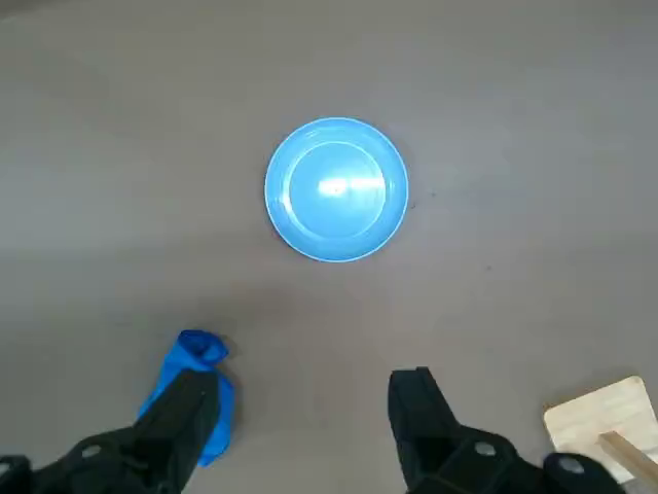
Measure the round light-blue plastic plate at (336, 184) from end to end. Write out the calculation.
True size ≈ 19.8 cm
Opposite edges: (336, 117), (336, 261)
Size in pixels = 261 - 117 = 144 px
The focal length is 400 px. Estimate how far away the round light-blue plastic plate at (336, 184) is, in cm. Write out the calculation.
Distance from the camera = focal length * true size / size in pixels = 400 * 19.8 / 144 = 55.0 cm
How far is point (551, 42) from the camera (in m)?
0.551
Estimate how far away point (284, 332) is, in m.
0.594
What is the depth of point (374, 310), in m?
0.592
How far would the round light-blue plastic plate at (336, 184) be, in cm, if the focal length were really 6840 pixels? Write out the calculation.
Distance from the camera = focal length * true size / size in pixels = 6840 * 19.8 / 144 = 940.5 cm
